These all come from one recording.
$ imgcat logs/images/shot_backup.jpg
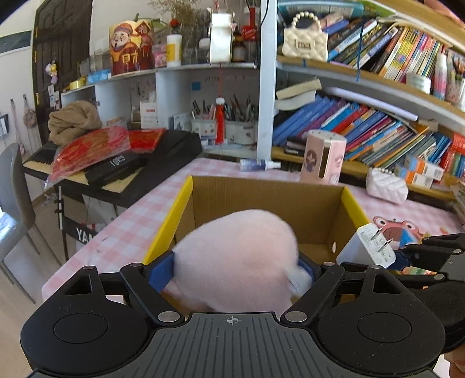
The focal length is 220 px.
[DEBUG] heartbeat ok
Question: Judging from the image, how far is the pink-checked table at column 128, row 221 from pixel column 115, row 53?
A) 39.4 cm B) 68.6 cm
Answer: B

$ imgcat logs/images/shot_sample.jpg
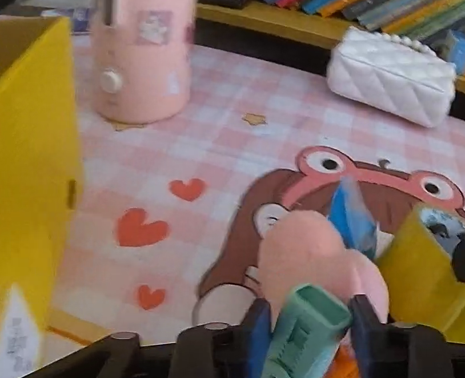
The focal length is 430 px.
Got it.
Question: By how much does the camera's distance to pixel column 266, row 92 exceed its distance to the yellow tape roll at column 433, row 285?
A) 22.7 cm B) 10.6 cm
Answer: A

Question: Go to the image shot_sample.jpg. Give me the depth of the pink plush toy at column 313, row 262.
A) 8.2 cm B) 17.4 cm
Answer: B

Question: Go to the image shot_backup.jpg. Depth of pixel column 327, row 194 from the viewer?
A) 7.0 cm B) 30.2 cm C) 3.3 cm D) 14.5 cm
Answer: B

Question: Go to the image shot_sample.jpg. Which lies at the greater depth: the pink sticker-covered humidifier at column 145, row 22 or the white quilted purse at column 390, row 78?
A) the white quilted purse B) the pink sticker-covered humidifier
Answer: A

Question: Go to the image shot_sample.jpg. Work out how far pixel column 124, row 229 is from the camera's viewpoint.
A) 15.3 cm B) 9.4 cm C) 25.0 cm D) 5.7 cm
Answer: C

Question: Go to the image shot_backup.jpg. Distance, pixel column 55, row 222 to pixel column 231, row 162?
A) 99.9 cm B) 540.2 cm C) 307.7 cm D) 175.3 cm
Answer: D

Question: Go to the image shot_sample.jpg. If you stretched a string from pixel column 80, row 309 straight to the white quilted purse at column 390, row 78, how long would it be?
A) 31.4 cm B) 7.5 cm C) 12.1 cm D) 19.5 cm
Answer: A

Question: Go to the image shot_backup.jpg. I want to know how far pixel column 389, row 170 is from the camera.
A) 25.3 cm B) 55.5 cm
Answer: B

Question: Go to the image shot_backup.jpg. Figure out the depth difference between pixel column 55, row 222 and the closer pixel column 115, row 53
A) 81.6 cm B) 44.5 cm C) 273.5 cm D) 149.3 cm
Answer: A

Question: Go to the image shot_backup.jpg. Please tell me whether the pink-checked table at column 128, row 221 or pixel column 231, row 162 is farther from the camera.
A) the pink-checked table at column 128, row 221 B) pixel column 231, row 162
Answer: B

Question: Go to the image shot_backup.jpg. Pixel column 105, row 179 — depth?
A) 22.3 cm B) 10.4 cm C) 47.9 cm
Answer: C

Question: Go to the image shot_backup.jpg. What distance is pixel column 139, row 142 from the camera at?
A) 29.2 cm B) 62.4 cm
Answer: B

